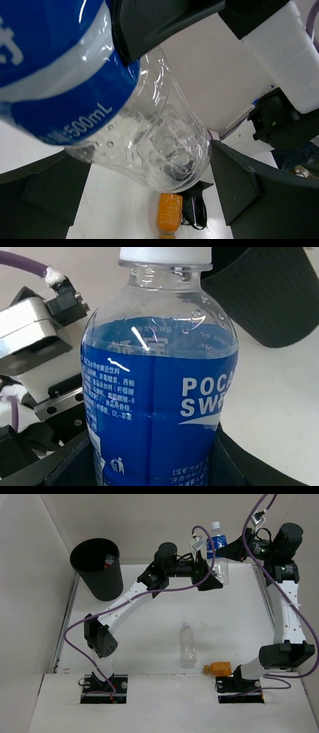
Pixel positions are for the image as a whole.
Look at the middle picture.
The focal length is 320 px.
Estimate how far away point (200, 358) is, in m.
0.095
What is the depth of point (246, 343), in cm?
83.1
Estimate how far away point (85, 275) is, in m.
0.808
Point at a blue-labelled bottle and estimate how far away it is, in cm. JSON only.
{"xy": [157, 405], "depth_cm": 9.8}
